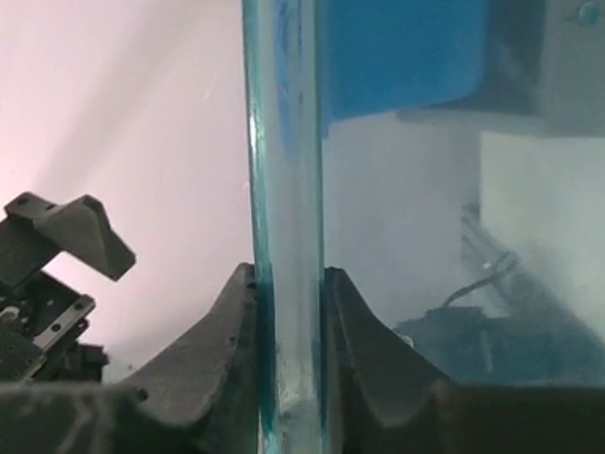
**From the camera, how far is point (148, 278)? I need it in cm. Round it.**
The camera is separated from point (148, 278) by 91 centimeters.

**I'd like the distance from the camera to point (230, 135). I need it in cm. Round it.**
From the lens, point (230, 135) is about 84 centimeters away.

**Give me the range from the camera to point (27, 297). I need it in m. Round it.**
The distance between the lens and point (27, 297) is 0.40 meters.

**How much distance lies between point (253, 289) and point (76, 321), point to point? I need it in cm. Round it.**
Measured in 3D, the distance from point (253, 289) to point (76, 321) is 31 centimeters.

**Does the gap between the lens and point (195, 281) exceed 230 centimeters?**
no

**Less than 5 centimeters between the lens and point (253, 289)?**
no

